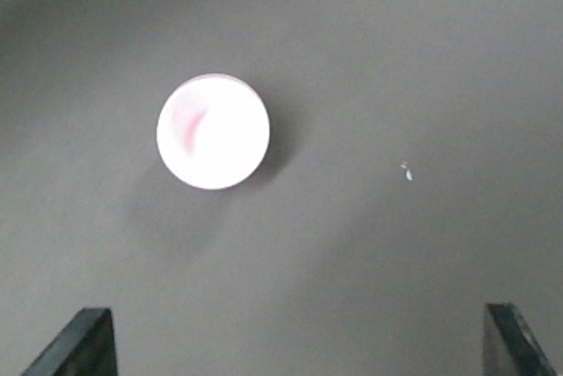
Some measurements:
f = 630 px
| the cup offset from fingertips | 8.6 cm left, then 1.7 cm up, then 30.9 cm forward |
